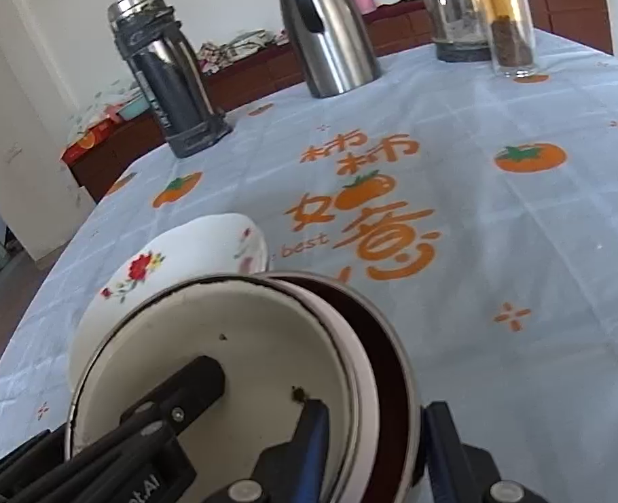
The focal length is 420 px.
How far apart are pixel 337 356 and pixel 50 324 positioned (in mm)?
490

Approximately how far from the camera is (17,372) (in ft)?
1.361

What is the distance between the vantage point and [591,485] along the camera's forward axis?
11.7 cm

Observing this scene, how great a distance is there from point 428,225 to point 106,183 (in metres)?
2.897

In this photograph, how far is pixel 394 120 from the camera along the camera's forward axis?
1.561 ft

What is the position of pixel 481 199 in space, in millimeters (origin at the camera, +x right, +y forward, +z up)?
(127, 290, 41)

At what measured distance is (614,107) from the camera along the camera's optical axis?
1.101 ft

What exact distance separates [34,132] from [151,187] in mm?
3178

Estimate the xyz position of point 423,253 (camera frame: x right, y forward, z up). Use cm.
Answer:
(7.5, 26.9, 0.0)

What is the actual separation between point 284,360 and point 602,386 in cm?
14.3

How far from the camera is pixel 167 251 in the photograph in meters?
0.350

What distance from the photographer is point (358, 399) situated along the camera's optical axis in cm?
10.6

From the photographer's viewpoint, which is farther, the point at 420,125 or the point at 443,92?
the point at 443,92

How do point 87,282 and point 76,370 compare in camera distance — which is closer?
point 76,370

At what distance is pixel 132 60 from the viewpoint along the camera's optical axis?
2.079 feet

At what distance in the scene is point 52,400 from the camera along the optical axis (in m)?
0.329

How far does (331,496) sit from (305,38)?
2.202 feet

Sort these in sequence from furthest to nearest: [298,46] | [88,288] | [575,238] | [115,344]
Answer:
[298,46]
[88,288]
[575,238]
[115,344]

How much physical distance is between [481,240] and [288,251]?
0.502 feet

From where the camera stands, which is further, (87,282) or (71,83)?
(71,83)

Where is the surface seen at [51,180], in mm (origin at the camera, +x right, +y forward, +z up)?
(-2292, 3157, 694)

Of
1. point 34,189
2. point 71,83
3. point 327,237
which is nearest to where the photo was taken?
point 327,237

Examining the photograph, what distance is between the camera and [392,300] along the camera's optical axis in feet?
0.810
